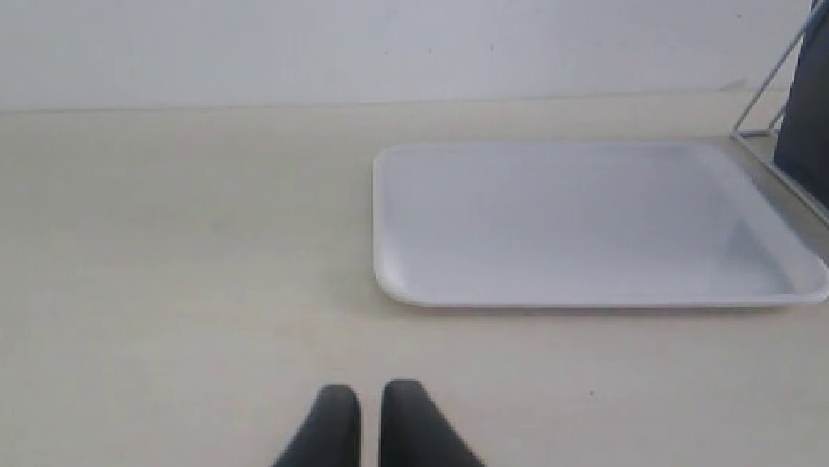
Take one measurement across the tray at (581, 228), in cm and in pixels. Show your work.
Actual span ≈ 27.0 cm
Edges: (373, 224), (788, 224)
Span in pixels = 788 − 373 = 415 px
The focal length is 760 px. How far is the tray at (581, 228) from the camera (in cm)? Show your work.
Depth = focal length × actual span ÷ span in pixels = 760 × 27.0 ÷ 415 = 49.4 cm
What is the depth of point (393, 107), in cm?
68.4
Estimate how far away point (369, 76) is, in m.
0.67
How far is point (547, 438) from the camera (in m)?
0.36
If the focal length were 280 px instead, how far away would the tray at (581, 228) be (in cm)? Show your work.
Depth = focal length × actual span ÷ span in pixels = 280 × 27.0 ÷ 415 = 18.2 cm
